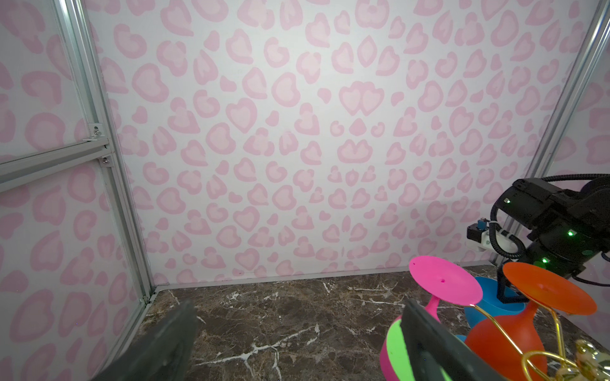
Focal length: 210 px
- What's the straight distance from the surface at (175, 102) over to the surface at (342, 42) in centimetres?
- Estimated: 40.9 centimeters.
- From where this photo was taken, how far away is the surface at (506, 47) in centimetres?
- Roughly 55.0 centimeters.
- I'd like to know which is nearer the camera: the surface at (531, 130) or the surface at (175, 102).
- The nearer one is the surface at (175, 102).
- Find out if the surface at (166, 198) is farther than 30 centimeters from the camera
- Yep.
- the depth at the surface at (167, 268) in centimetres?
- Approximately 63.0 centimeters.
